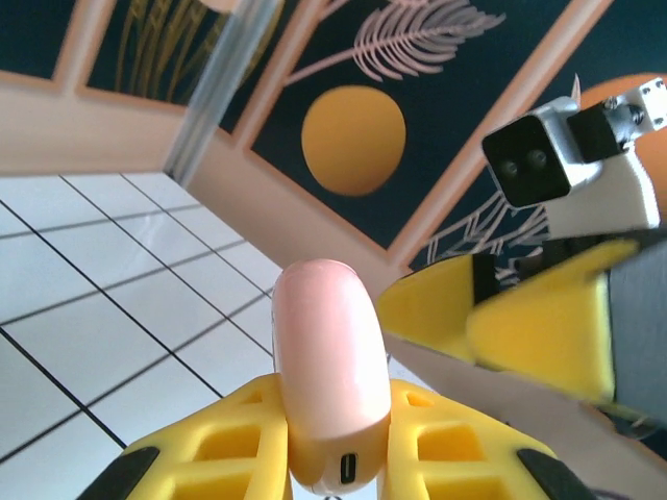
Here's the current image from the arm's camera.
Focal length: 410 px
Question: If you measured straight from the point at (118, 239) to the pink charging case near (328, 359) with a ruler, what would you get?
Answer: 50.6 cm.

Question: What is the distance between the camera and the pink charging case near (328, 359)?
Answer: 7.1 cm.

Question: Tell me the distance from the viewpoint to the point at (296, 144).
Answer: 71.2 cm.

